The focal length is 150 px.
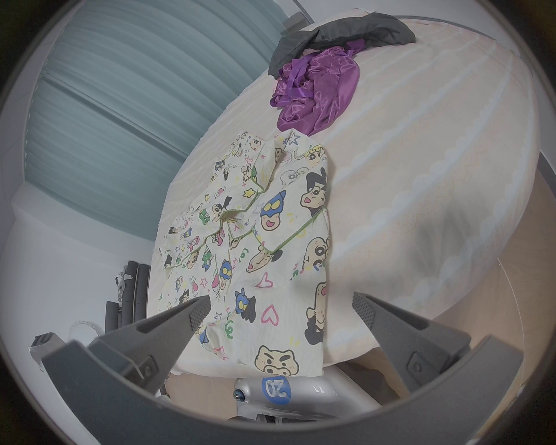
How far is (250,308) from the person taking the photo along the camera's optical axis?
0.164 meters

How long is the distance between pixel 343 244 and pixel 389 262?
0.047m

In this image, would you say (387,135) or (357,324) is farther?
(387,135)

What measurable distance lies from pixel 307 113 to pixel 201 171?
517 mm

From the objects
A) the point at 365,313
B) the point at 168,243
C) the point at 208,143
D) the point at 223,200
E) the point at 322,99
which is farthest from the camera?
the point at 208,143

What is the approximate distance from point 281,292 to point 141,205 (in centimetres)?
225.9

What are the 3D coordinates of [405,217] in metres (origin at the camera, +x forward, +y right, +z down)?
(0.113, 0.120, -0.005)

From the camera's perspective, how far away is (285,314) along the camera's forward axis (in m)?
0.137

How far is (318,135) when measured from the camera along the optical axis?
22.5cm

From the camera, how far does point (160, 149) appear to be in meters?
1.193

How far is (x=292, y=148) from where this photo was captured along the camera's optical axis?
243mm

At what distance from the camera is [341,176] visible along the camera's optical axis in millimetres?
172

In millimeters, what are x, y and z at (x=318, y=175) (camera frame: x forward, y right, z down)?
(170, 49, -56)

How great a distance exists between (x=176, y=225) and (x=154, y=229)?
197.7 centimetres

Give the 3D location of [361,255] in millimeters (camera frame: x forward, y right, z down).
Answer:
(128, 79, 31)

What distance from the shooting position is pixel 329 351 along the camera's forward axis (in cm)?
10.8

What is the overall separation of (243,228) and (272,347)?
0.570 feet

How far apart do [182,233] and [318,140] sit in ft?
1.561

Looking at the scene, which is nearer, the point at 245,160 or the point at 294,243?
the point at 294,243

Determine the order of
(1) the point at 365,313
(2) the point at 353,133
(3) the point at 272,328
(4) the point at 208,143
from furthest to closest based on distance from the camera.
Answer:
(4) the point at 208,143
(2) the point at 353,133
(3) the point at 272,328
(1) the point at 365,313

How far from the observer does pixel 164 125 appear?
3.456 feet

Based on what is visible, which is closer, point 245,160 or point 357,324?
point 357,324

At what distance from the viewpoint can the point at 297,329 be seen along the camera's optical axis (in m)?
0.126
